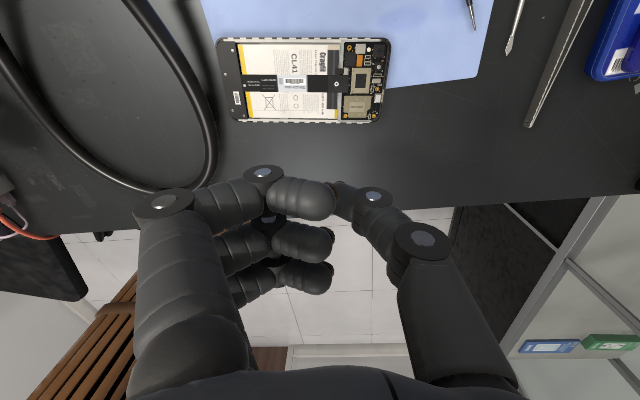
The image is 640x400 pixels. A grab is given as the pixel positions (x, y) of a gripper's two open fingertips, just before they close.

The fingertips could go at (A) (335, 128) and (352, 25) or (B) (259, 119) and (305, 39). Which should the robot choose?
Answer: A

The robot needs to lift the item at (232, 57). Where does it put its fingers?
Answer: [[301, 25], [304, 128]]

